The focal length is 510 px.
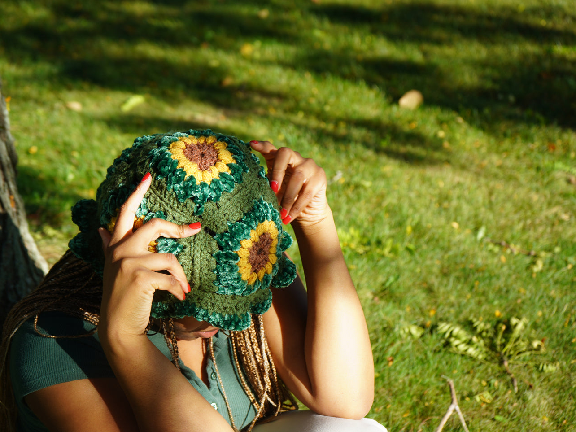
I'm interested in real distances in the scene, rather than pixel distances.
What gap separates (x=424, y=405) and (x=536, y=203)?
2.22 m

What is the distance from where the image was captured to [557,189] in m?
4.15

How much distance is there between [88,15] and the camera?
674 cm

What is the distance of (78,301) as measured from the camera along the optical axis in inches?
67.5

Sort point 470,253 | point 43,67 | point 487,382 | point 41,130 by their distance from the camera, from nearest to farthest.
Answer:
point 487,382
point 470,253
point 41,130
point 43,67

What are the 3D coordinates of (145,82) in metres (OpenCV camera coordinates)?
(-1.56, -1.45, 5.53)

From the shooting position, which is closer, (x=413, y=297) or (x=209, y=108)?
(x=413, y=297)

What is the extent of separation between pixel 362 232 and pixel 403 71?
2875 mm

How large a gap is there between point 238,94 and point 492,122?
260 cm

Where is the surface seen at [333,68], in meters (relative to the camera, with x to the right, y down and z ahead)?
(0.52, -1.67, 5.73)

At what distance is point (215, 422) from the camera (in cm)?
153

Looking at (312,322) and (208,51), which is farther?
(208,51)

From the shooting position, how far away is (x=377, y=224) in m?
3.60

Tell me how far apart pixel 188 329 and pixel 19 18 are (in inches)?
249

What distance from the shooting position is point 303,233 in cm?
197

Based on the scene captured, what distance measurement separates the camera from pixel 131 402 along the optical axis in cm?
144

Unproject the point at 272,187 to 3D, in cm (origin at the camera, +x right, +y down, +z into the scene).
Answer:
(-5, -10, 172)

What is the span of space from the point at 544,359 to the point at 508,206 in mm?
1493

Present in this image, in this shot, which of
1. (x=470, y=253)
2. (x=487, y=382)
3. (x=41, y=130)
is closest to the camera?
(x=487, y=382)

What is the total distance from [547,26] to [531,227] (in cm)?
384

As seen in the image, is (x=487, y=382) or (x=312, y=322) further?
(x=487, y=382)

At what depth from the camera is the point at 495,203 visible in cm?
397

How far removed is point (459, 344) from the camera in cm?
280
